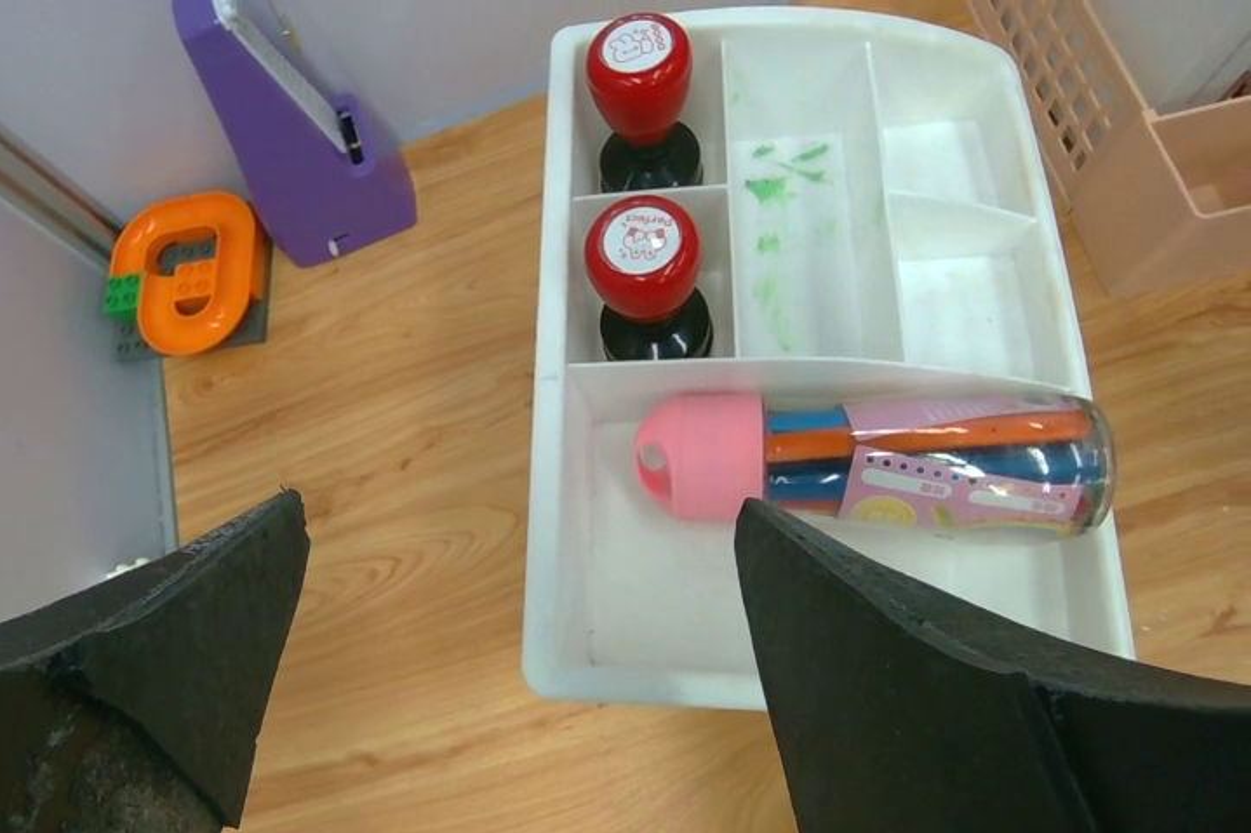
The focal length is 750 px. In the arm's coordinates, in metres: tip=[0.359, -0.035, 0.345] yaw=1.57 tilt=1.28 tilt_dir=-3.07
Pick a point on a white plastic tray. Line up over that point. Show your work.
White plastic tray: at (884, 286)
Spot straight below the gripper: (604, 603)
Gap right in the image ≈ 0.104 m
Gap up in the image ≈ 0.100 m
Image right, in the arm's axes = (cos(yaw), sin(yaw)) = (cos(1.57), sin(1.57)) = (0.001, 1.000)
Image up, in the arm's axes = (-sin(yaw), cos(yaw)) = (-1.000, 0.001)
Move = gap right × image right + gap up × image up = 0.104 × (0.001, 1.000) + 0.100 × (-1.000, 0.001) = (-0.100, 0.104) m
New position = tip + move = (0.359, -0.035) + (-0.100, 0.104) = (0.259, 0.069) m
Length of the move = √((-0.100)² + 0.104²) = 0.144 m
Lined up before the move (within 0.02 m)? 0.144 ≥ 0.02, so no
